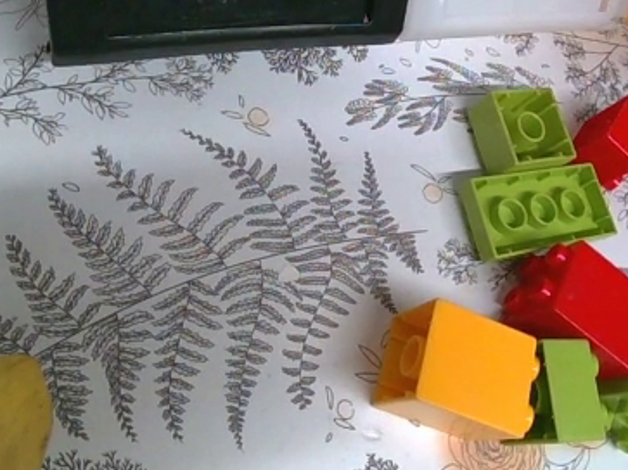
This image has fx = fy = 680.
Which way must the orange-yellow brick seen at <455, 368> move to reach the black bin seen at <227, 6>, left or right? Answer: Left.
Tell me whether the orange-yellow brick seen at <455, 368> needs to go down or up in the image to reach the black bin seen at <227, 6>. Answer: Up.
